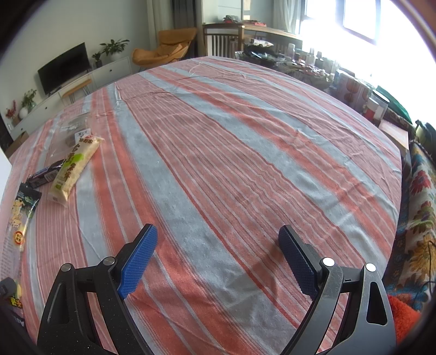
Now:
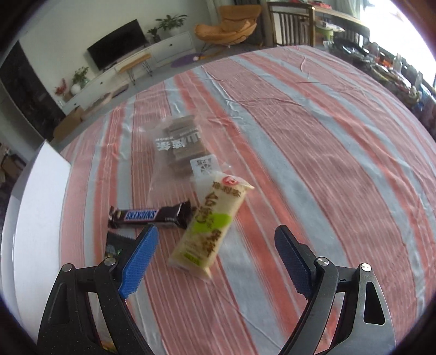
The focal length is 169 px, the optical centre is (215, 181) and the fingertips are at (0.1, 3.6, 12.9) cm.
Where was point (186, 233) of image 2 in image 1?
[59, 172]
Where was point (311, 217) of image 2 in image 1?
[142, 152]
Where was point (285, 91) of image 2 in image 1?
[162, 86]
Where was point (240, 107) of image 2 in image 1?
[123, 102]
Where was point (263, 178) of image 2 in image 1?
[116, 137]
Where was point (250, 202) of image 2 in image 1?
[103, 151]
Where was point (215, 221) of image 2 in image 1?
[73, 159]
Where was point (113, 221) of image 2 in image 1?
[27, 181]
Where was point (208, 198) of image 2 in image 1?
[74, 147]
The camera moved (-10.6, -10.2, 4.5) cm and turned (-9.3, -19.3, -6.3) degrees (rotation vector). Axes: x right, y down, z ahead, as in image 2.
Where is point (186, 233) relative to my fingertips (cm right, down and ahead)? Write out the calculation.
Same point in image 1: (59, 172)
Lens distortion: too large to triangulate
Estimated depth ≈ 14.1 cm
Right of the camera ≈ -2.6 cm
Down from the camera ≈ 4.6 cm
Offset = (right, down, depth) - fingertips = (-2.6, 4.6, 14.1) - (0.1, 3.6, 12.9) = (-2.7, 1.0, 1.2) cm
Between the fingers? maybe
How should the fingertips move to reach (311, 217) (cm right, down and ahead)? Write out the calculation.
Same point in image 1: (142, 152)
Lens distortion: too large to triangulate
Estimated depth ≈ 13.7 cm
Right of the camera ≈ 8.9 cm
Down from the camera ≈ 3.4 cm
Offset = (right, down, depth) - fingertips = (8.9, 3.4, 13.7) - (0.1, 3.6, 12.9) = (8.8, -0.2, 0.8) cm
Between the fingers? no
